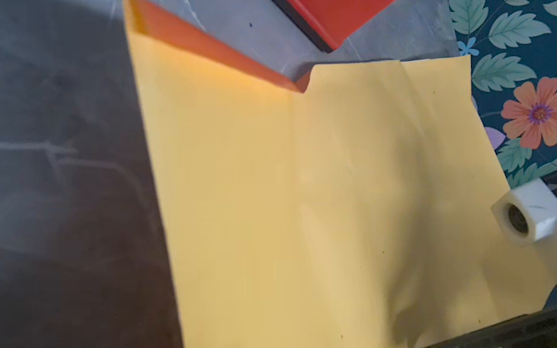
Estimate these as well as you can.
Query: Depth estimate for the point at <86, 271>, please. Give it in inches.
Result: around 4.4 in
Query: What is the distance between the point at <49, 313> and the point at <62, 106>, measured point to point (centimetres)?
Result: around 5.8 cm
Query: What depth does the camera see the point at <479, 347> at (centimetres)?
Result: around 21.0 cm
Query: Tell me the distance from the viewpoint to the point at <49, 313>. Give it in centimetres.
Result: around 10.1 cm
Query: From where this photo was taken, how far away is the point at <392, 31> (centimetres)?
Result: around 37.4 cm
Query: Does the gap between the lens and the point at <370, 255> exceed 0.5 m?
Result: nope
